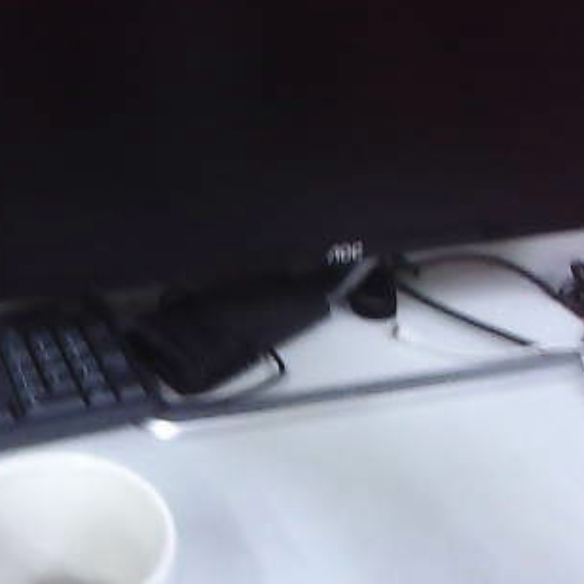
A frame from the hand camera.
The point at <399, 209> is 0.12m above the work surface.
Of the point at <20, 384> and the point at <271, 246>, the point at <271, 246> is higher.
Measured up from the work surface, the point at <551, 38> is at 0.22m.
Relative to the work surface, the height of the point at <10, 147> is 0.17m.
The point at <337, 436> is 0.00m above the work surface.
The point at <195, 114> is 0.19m above the work surface.
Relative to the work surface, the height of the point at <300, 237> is 0.10m.
